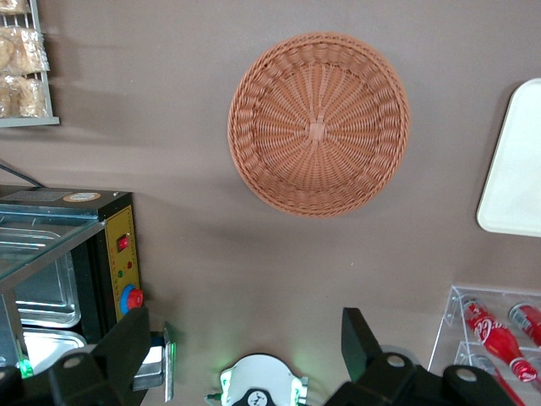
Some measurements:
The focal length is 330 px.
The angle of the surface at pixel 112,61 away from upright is 90 deg.
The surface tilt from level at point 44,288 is 2 deg.
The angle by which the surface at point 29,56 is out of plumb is 79 deg.
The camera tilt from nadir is 18 deg.
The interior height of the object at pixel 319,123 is 50 mm.
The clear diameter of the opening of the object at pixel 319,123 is 274 mm.
